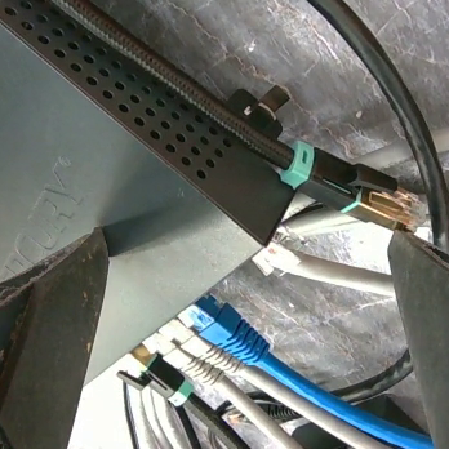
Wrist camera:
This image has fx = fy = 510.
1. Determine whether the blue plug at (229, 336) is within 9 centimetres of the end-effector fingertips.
Yes
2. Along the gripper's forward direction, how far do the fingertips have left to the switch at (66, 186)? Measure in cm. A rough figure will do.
1 centimetre along the approach axis.
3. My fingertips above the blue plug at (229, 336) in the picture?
Yes.
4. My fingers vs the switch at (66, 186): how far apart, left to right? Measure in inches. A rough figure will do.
It's 2 inches left.
